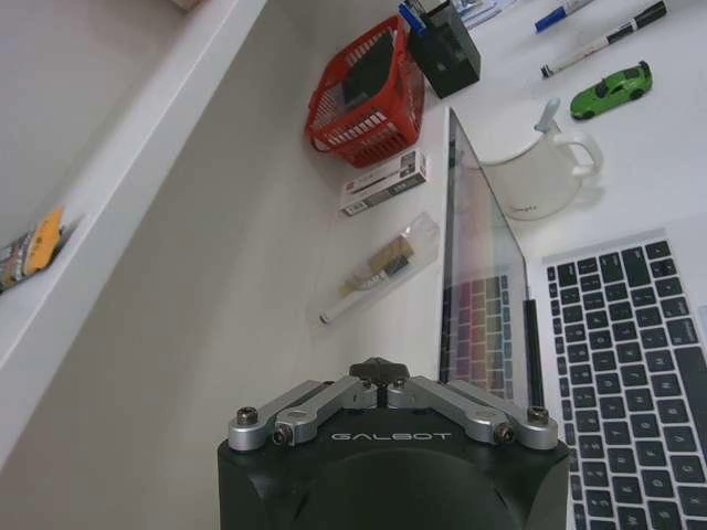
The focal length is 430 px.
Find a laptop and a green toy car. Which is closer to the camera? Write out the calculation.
Laptop: at (602, 348), depth ≈ 35.1 cm
Green toy car: at (626, 85), depth ≈ 45.9 cm
Depths: 35.1 < 45.9
Answer: laptop
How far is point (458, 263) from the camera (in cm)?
25.3
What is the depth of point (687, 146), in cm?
40.1
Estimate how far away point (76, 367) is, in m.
0.388
